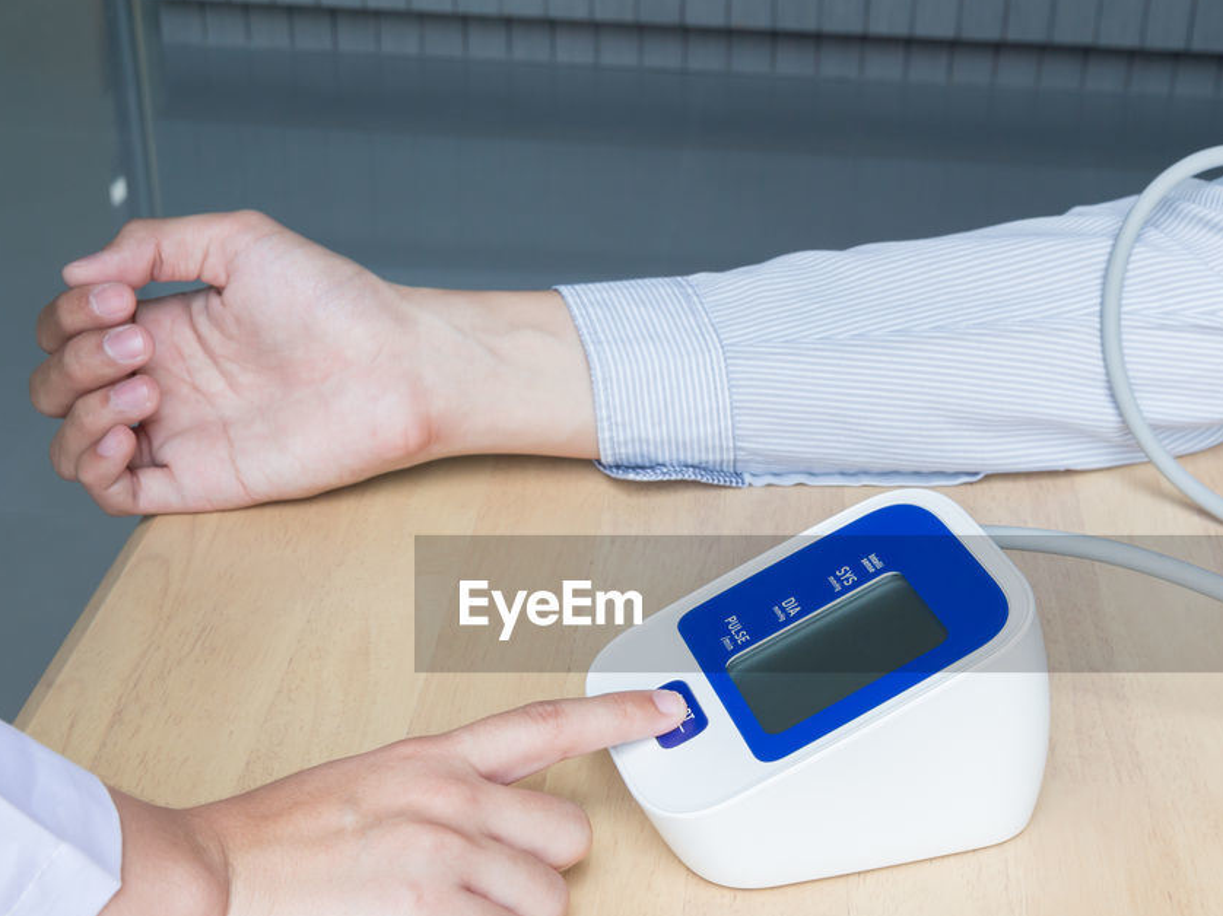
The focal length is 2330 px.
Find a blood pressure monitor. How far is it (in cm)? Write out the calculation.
Location: (841, 699)
Edge pixels: (632, 788), (1035, 620)
Apparent span = √((1035 − 632)² + (788 − 620)²) = 437 px
Real span ≈ 13.2 cm
Depth = focal length × real span / apparent span = 2330 × 13.2 / 437 = 70.4 cm
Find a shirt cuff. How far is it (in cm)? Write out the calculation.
Location: (656, 379)
Edge pixels: (616, 282), (696, 480)
Apparent span = √((696 − 616)² + (480 − 282)²) = 214 px
Real span ≈ 8.1 cm
Depth = focal length × real span / apparent span = 2330 × 8.1 / 214 = 88.2 cm
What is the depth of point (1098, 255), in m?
0.899
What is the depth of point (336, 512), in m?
0.862
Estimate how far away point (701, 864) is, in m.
0.701
